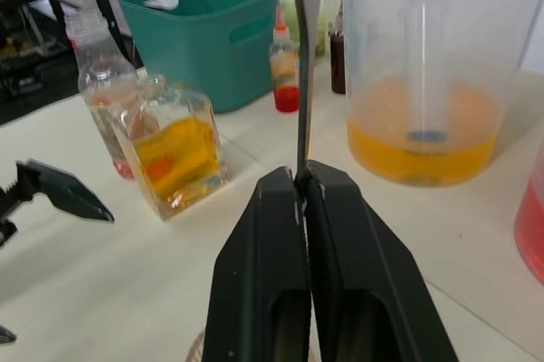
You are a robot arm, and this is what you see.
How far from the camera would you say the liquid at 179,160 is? 389 mm
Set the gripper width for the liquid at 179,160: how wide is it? 80 mm
